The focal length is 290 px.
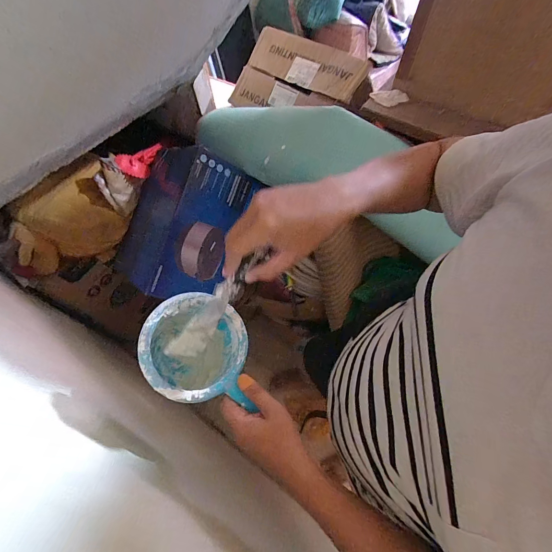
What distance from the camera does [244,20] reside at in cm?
130.7

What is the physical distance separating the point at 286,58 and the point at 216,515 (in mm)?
1160

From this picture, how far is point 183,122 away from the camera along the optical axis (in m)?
1.115

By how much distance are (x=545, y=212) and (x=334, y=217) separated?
0.537ft

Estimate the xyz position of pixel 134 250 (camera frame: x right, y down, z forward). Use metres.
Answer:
(-0.497, -0.090, 1.022)

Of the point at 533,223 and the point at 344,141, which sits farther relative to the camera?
the point at 344,141

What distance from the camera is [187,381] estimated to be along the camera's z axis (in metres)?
0.475

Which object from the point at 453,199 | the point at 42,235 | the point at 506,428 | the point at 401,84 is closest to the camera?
the point at 506,428

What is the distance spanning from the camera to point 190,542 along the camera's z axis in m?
0.291

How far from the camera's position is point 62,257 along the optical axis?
88.5 centimetres

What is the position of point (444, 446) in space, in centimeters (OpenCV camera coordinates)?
(13.6, 13.8, 23.8)

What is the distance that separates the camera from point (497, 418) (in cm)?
20.8

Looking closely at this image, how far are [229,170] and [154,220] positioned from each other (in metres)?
0.359

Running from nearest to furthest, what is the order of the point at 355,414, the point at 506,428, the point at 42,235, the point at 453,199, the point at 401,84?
the point at 506,428, the point at 453,199, the point at 355,414, the point at 401,84, the point at 42,235

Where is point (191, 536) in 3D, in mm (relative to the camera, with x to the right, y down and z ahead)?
(-86, 264, 301)

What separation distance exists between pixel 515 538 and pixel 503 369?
10.2 centimetres

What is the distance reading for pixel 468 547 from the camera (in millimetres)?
212

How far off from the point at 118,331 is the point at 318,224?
1090 millimetres

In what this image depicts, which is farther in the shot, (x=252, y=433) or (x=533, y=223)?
(x=252, y=433)

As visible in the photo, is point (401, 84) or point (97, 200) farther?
point (97, 200)

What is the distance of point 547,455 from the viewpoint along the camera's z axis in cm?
17.7

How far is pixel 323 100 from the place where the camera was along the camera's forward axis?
0.905m
